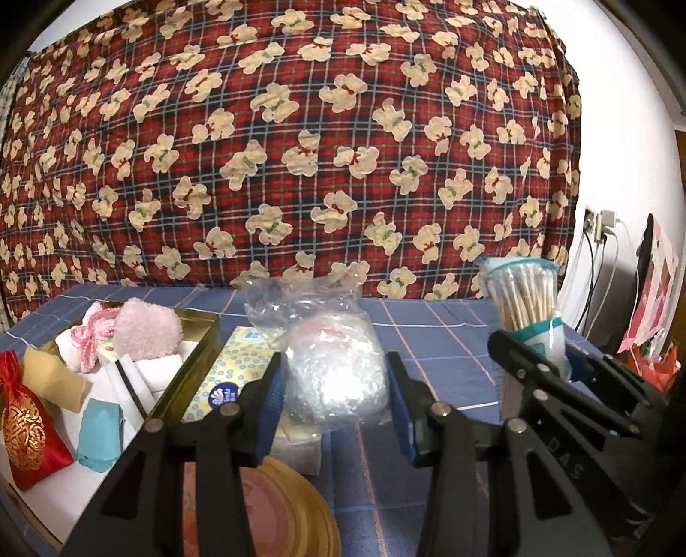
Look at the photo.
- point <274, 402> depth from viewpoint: 9.0 centimetres
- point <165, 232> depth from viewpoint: 38.6 centimetres
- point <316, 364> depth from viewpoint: 10.0 centimetres
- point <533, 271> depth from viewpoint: 13.2 centimetres
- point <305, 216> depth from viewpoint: 41.8 centimetres
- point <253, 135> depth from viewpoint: 34.2 centimetres
